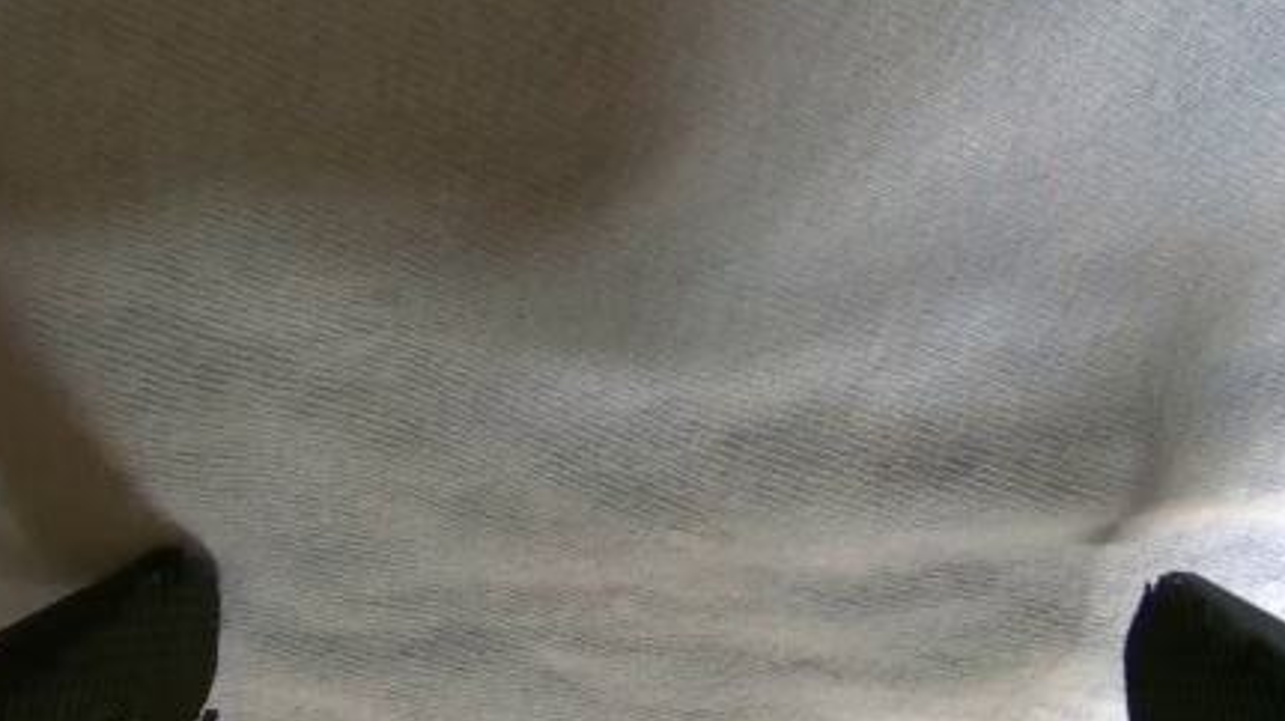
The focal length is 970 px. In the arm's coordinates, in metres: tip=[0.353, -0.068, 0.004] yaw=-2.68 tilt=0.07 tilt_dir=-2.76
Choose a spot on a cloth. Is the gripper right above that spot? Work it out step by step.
Cloth: pixel (740, 198)
Going straight down, the gripper lands at: (666, 555)
Offset right in the picture ≈ 0.006 m
Offset up in the picture ≈ 0.041 m
Picture right, in the arm's axes = (cos(yaw), sin(yaw)) = (cos(-2.68), sin(-2.68)) = (-0.895, -0.445)
Picture up, in the arm's axes = (-sin(yaw), cos(yaw)) = (0.445, -0.895)
Move = offset right * picture right + offset up * picture up = 0.006 * (-0.895, -0.445) + 0.041 * (0.445, -0.895) = (0.013, -0.039) m
New position = tip + move = (0.353, -0.068) + (0.013, -0.039) = (0.366, -0.107) m
Distance to move = sqrt(0.013^2 + (-0.039)^2) = 0.041 m
Lined up (within 0.02 m)? 0.041 >= 0.02, so no
